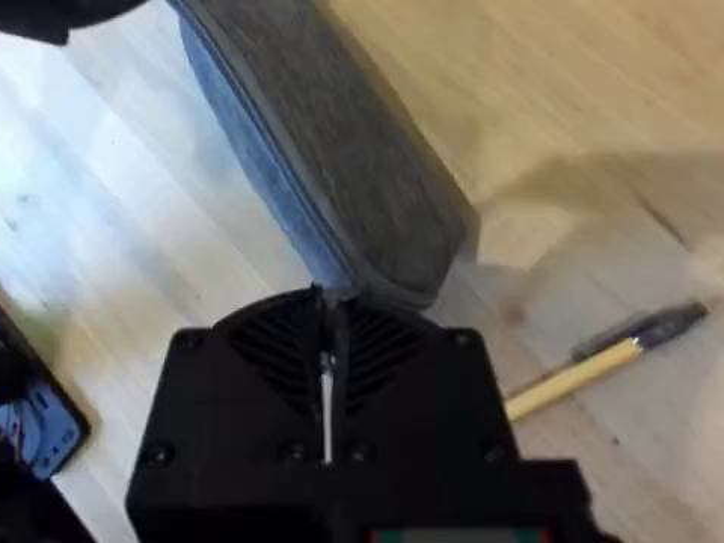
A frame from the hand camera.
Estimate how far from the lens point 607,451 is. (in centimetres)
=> 30.9 centimetres
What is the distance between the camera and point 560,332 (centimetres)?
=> 30.9 centimetres
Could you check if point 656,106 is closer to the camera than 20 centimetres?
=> nope
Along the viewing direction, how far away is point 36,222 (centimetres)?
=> 41.1 centimetres
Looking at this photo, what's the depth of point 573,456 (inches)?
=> 12.4 inches
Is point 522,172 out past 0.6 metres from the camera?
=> nope
